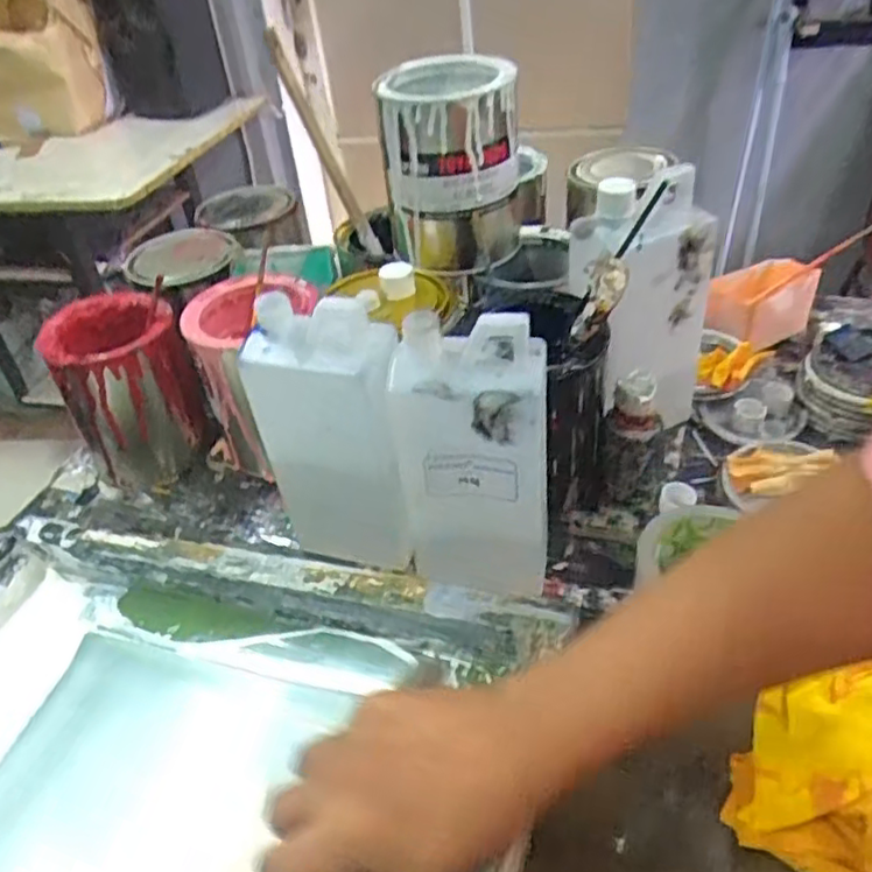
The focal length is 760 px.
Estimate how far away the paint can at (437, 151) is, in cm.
60.9
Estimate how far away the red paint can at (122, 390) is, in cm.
67.7
